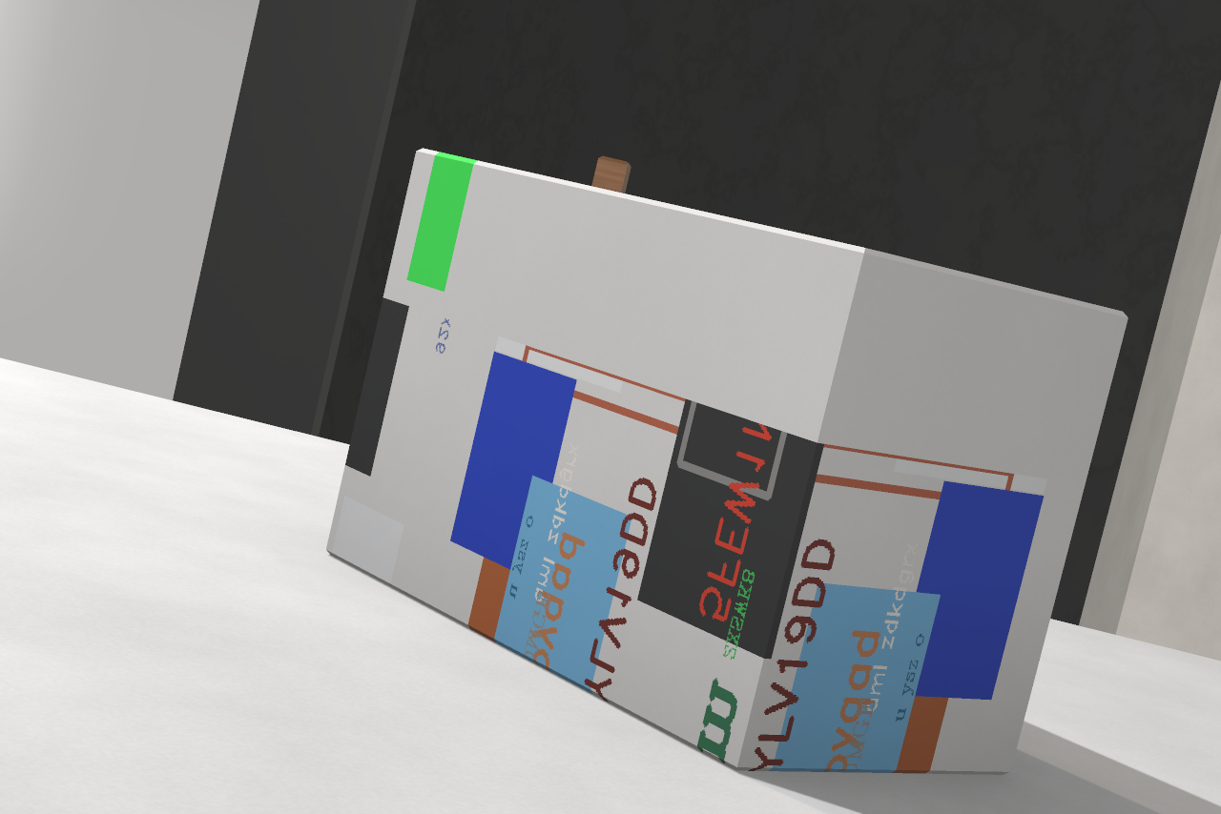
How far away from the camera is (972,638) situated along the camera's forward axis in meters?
0.338

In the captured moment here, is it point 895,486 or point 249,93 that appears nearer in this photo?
point 895,486

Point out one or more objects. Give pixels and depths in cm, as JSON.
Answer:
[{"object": "box", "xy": [725, 468], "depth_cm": 32.1}]

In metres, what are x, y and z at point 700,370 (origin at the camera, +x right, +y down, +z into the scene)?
(0.014, -0.006, 0.328)

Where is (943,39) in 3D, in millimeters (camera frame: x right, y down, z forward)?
(583, -643, 3695)

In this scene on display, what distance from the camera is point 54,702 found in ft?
0.872

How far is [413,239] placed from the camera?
15.48 inches

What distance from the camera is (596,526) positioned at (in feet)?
1.124

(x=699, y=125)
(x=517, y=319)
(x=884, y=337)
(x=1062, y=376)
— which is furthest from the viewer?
(x=699, y=125)

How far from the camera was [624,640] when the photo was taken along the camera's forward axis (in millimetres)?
334

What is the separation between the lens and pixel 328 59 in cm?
341.6

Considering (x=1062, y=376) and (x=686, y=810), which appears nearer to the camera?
(x=686, y=810)

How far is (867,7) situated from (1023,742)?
11.755ft

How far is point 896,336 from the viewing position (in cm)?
31.2

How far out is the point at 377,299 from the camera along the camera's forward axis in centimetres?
502.4

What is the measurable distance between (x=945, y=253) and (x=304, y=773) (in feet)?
11.276

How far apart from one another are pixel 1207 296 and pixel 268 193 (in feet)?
7.147

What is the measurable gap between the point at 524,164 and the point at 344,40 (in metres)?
1.241
